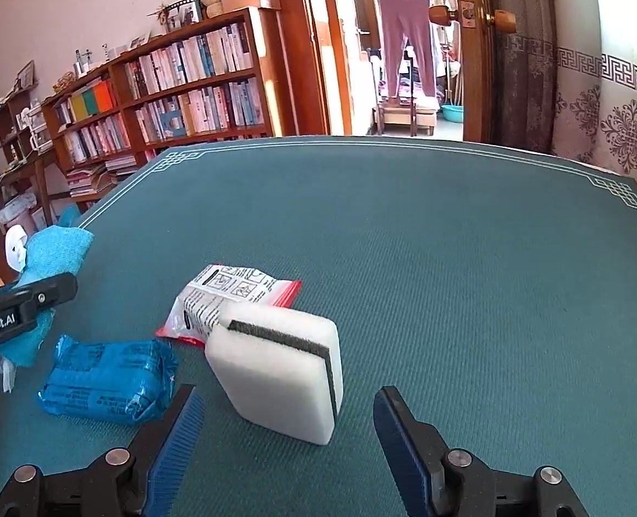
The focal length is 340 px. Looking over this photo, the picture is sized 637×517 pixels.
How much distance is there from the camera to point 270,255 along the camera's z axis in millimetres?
251

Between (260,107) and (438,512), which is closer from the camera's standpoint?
(438,512)

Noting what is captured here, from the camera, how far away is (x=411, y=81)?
2.556 meters

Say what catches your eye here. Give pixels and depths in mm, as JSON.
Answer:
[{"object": "blue packet", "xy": [108, 382], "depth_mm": 144}, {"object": "green table", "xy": [476, 259], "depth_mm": 224}]

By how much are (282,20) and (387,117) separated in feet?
7.142

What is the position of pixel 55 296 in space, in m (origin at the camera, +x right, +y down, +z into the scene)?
(-0.156, 0.018, 0.156)

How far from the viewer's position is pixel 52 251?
0.563 feet

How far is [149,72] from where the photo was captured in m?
1.309

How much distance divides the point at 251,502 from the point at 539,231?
28.7 cm

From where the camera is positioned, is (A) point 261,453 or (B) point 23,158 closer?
(A) point 261,453

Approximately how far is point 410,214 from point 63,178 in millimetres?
2563

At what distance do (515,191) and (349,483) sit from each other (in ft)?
1.020

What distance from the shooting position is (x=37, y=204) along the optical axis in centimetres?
222.5

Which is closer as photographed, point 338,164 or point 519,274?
point 519,274

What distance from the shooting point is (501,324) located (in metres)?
0.177

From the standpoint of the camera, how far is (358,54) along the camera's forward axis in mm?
2563

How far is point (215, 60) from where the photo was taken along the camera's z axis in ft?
3.990

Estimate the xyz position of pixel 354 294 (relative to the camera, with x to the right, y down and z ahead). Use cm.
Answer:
(2.3, 2.2, 21.0)
